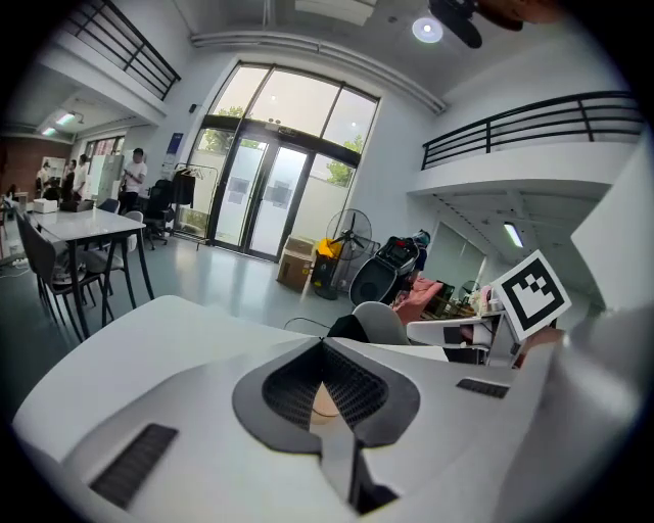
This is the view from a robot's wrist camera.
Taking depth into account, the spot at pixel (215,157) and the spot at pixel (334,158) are 250 centimeters apart.
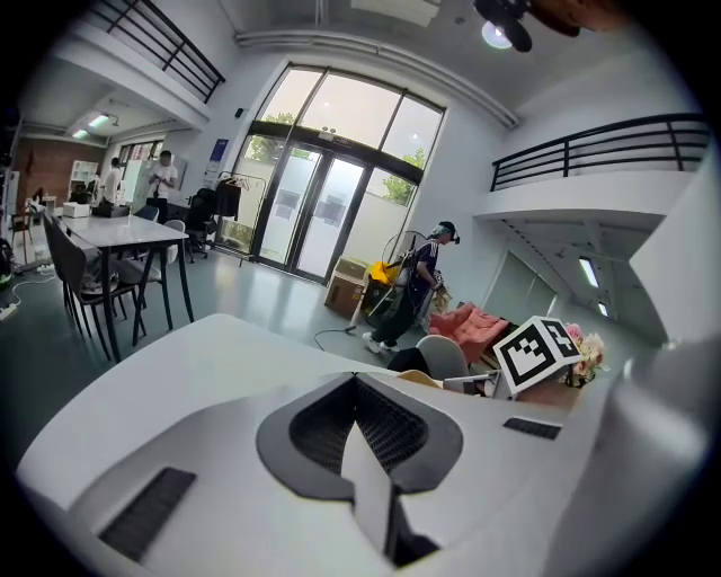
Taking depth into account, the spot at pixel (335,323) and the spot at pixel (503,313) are 413 centimeters apart.
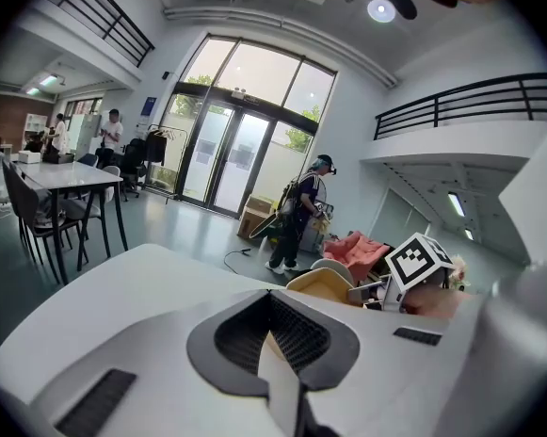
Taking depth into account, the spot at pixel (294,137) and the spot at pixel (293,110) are 63 centimeters apart.
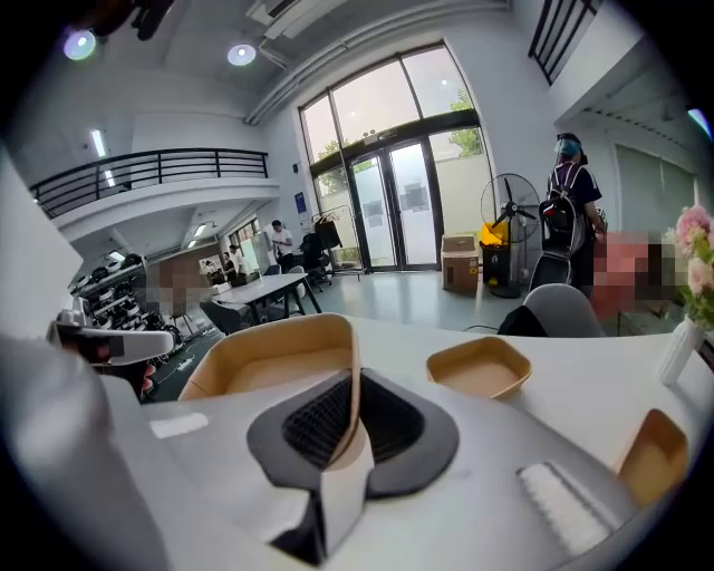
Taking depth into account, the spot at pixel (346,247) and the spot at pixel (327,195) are 129 centimeters apart.
